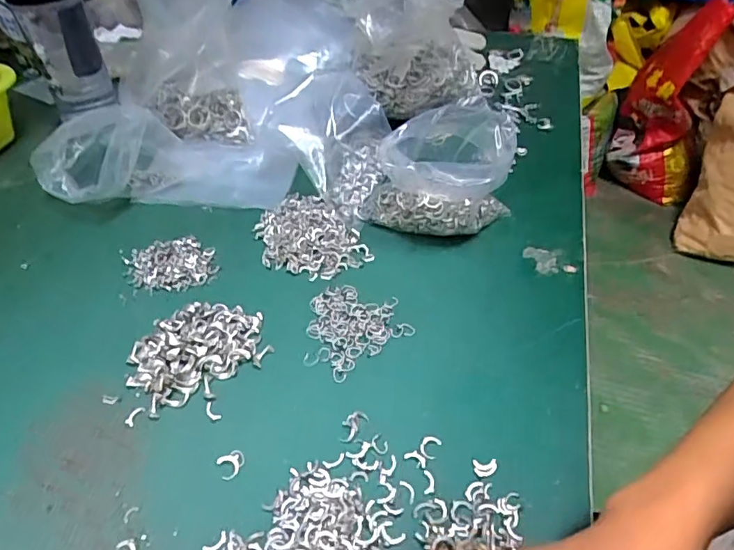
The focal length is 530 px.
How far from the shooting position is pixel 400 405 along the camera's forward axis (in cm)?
36.7

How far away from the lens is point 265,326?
411mm

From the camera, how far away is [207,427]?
1.166 ft

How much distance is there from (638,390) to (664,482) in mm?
1052

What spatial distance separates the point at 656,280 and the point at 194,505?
1.499 metres

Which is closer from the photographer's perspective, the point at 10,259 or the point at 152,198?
the point at 10,259

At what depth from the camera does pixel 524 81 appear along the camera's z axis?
687 mm

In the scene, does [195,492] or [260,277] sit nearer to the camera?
[195,492]

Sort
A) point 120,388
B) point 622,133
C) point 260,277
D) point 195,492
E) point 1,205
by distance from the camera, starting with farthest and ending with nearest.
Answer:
point 622,133, point 1,205, point 260,277, point 120,388, point 195,492

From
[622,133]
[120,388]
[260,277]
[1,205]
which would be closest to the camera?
[120,388]

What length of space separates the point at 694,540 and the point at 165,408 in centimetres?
31.4

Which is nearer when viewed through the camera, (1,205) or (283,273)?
(283,273)

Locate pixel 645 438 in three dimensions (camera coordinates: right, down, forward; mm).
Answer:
(594, 348, 1126)

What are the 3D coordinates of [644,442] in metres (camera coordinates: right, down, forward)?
(0.588, 0.355, 1.120)

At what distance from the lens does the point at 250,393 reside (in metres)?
0.374

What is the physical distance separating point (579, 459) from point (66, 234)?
1.509 ft

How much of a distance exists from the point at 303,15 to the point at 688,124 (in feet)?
4.403

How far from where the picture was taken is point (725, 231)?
1.443 metres

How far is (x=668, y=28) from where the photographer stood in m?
1.664

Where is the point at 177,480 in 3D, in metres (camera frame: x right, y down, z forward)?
(-0.118, 0.128, 0.333)

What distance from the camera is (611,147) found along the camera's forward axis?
1.721 meters

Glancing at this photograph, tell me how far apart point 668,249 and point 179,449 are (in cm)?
162.0

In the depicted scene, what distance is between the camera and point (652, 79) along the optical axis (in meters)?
1.522
